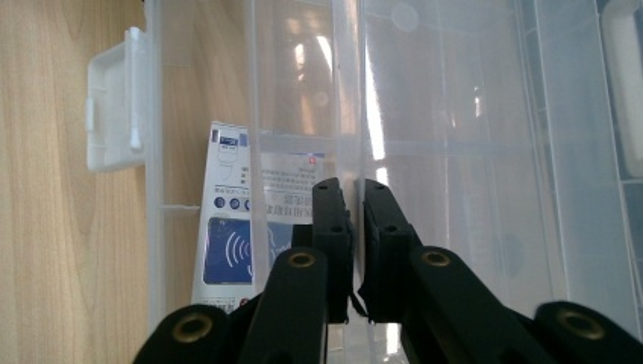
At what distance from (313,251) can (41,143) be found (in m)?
0.243

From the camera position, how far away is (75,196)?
227mm

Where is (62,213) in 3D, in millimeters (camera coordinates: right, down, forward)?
(-176, 21, 223)

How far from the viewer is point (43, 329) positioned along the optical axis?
210mm

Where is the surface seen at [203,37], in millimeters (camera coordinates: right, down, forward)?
(-98, -121, 275)

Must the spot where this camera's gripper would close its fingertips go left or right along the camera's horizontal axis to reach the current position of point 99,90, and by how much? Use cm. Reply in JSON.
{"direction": "left", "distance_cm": 14.0}

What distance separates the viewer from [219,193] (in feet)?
0.741

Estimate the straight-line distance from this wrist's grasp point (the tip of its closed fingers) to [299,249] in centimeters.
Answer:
3.9

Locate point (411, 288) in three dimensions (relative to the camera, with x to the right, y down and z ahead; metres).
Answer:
(0.020, 0.024, 0.074)

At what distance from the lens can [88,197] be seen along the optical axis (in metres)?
0.229

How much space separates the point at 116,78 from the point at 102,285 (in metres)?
0.140

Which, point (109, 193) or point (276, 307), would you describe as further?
point (109, 193)

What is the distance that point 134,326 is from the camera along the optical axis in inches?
9.00

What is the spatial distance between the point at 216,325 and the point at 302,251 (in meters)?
0.026

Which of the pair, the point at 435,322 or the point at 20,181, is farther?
the point at 20,181

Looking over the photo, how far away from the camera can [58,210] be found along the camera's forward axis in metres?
0.222

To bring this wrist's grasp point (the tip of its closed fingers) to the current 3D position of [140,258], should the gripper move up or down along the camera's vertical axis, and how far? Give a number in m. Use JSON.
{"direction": "down", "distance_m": 0.049}

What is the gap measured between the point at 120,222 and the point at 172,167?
0.053 metres

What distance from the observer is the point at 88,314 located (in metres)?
0.220

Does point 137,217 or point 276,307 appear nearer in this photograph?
point 276,307

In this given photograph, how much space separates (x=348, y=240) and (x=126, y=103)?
0.139 metres

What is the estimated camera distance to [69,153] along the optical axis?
228 millimetres

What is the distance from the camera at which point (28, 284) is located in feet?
0.691

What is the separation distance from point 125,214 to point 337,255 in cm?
21.3

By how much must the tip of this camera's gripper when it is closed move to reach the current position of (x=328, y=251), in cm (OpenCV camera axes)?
(-0.7, 1.0, -3.2)
